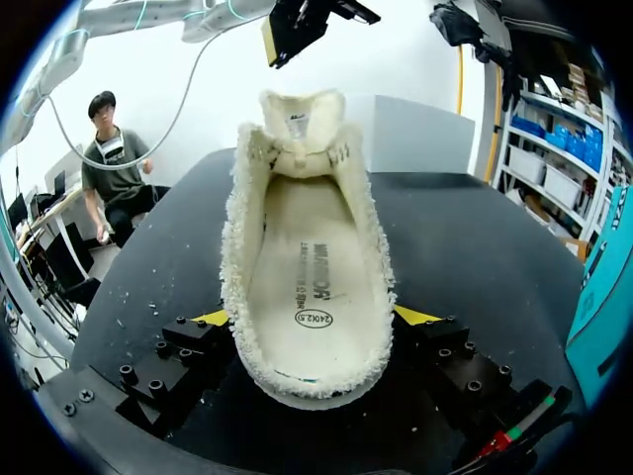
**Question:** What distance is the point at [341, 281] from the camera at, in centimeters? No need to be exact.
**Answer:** 12 centimeters

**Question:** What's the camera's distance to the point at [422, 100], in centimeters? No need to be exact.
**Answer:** 133 centimeters

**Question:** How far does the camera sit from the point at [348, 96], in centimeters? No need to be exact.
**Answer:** 36 centimeters

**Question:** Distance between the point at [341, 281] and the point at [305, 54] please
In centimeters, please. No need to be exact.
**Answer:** 163 centimeters

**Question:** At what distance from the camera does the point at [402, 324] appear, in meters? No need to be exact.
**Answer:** 0.09 meters

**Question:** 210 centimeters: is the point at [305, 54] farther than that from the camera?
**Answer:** nope

